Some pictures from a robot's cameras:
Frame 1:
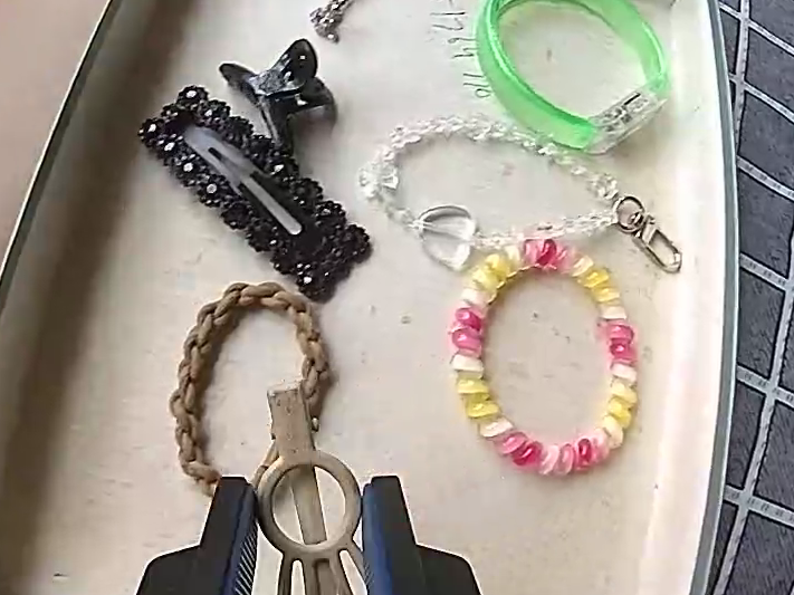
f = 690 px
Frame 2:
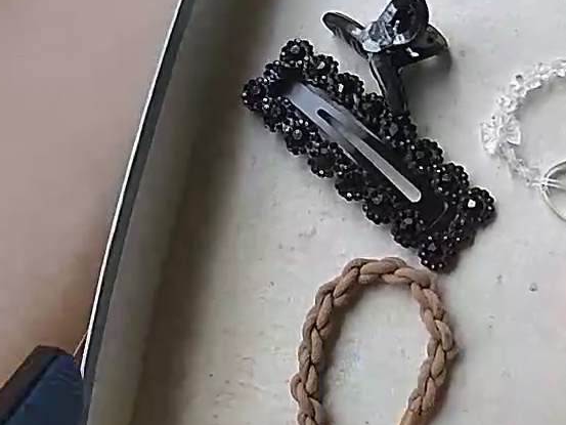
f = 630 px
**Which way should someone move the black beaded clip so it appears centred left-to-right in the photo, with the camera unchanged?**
left

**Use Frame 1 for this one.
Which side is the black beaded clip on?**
left

